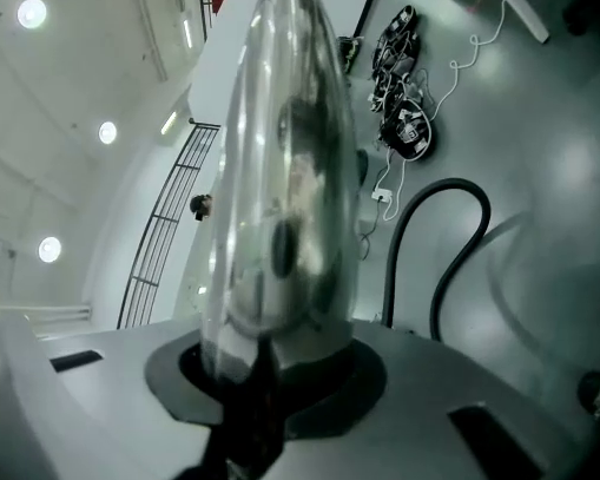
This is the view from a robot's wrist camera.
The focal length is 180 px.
the spot at (381, 163) camera distance (metres):
1.49
the spot at (219, 113) ↔ the spot at (388, 166) distance (metres):
4.43
depth of the spot at (147, 265) (metres):
3.12
Euclidean the spot at (381, 163)–the spot at (147, 265) (metres):
4.59
